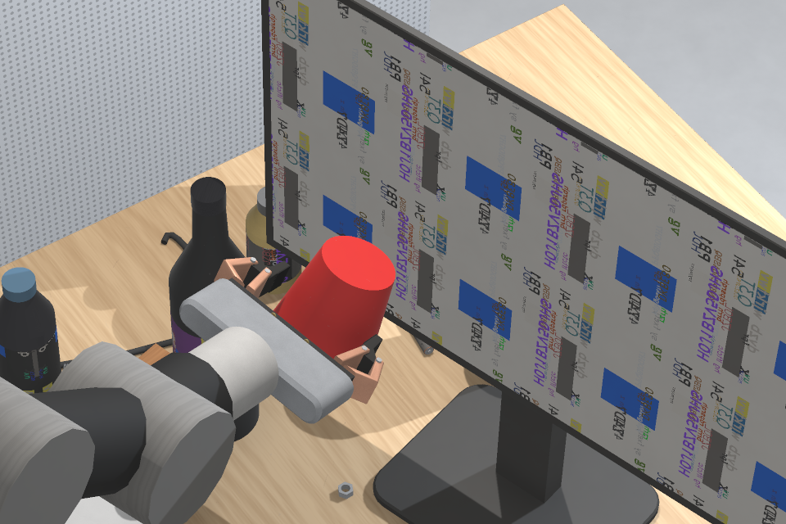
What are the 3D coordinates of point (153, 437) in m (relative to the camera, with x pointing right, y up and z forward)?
(-0.168, -0.124, 1.951)

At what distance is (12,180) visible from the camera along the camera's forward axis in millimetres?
2996

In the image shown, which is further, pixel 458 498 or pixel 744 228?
pixel 458 498

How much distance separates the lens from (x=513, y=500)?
2.484 meters

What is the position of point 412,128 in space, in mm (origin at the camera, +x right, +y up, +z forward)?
(16, 108, 2251)

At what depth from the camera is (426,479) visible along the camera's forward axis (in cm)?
249.8

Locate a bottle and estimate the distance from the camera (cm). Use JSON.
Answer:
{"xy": [27, 334], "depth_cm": 246.3}

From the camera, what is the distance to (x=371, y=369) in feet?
7.076

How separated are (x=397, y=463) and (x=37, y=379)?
33.4 cm

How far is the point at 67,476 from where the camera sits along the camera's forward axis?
1839 mm

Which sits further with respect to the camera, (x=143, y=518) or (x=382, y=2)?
(x=382, y=2)

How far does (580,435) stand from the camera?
2361 mm

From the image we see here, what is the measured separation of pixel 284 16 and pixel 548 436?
1.445 ft

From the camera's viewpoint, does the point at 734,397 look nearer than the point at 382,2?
Yes

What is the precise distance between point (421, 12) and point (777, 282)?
48.32 inches

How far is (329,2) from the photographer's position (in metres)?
2.222

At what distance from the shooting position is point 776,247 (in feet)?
6.692

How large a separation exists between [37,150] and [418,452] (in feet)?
2.251
